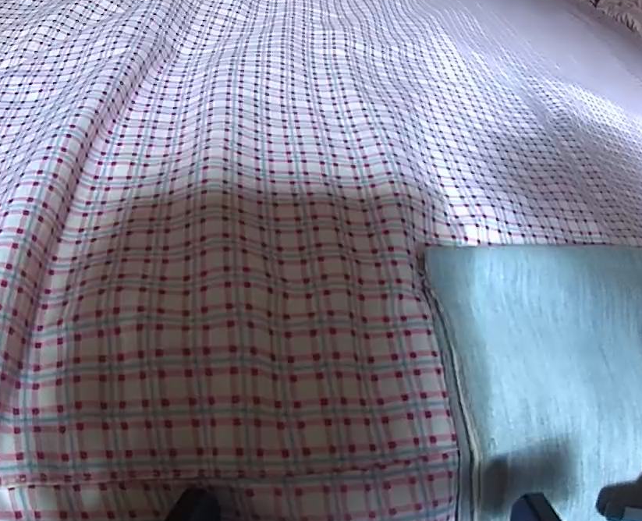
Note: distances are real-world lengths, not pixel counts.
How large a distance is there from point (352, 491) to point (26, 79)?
8.62 inches

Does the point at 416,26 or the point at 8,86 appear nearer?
the point at 8,86

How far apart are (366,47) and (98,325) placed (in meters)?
0.229

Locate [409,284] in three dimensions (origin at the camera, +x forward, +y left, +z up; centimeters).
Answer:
(15.2, -2.8, -0.7)

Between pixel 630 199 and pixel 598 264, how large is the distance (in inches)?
4.05

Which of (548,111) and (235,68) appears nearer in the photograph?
(235,68)

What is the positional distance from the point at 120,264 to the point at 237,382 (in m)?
0.051

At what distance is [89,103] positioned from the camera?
169mm

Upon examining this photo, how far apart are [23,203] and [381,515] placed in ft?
0.464

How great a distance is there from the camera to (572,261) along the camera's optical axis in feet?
0.593

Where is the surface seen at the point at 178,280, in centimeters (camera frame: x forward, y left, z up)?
(13.3, 4.1, -0.4)

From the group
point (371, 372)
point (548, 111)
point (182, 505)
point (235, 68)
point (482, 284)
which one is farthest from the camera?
point (548, 111)

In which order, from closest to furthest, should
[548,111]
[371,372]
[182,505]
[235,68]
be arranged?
[182,505], [371,372], [235,68], [548,111]

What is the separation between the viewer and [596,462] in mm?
133

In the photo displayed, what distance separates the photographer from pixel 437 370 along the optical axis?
13.4 cm

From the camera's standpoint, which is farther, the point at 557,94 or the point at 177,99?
the point at 557,94

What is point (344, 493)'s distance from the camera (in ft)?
0.349

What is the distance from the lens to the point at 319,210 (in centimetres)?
16.3

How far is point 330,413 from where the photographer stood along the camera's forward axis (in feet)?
0.387

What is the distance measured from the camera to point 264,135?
0.186m

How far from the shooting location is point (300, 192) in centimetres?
16.8

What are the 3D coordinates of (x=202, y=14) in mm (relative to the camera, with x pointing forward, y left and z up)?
(260, 73, 154)
